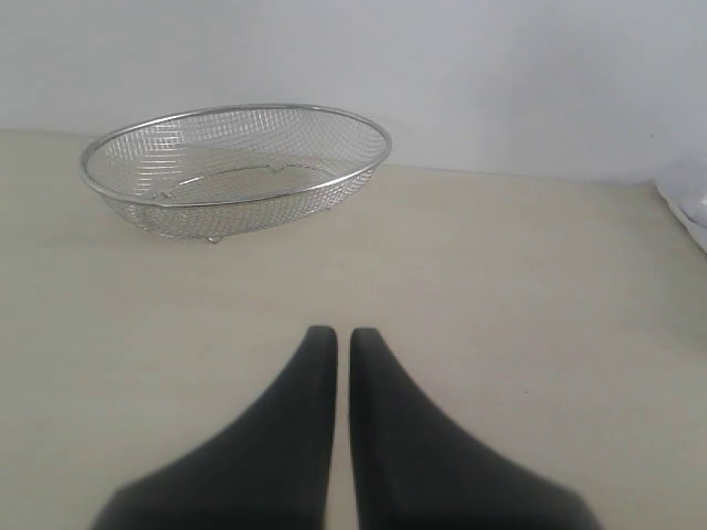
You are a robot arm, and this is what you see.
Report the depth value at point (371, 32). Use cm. Maybe 58.7 cm.
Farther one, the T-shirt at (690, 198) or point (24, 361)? Looks like the T-shirt at (690, 198).
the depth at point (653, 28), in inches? It's 22.2 in away.
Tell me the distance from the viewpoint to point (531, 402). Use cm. The camera is 36.1 cm from point (531, 402).
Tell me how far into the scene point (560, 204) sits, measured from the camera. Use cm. 62.5 cm, roughly.
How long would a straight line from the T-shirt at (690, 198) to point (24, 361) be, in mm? Best guess: 653 mm.
